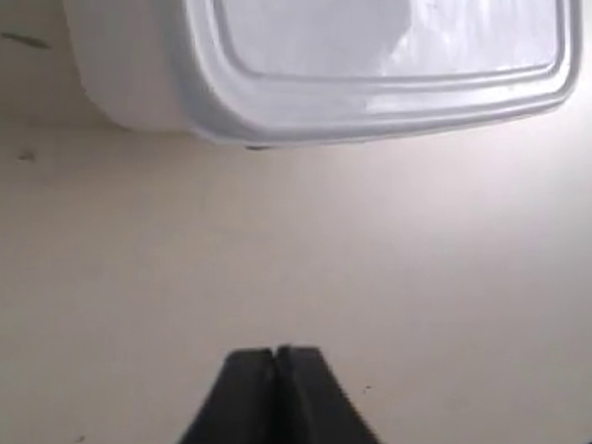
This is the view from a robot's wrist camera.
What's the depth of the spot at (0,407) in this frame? Estimated at 22.4 cm.
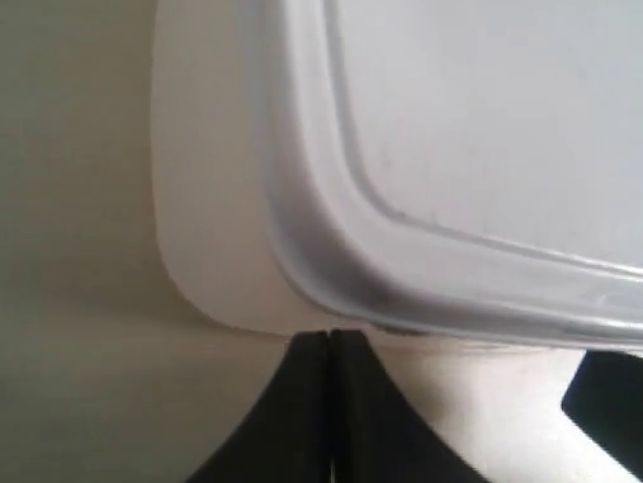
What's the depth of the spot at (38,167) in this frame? Estimated at 13.0 cm.
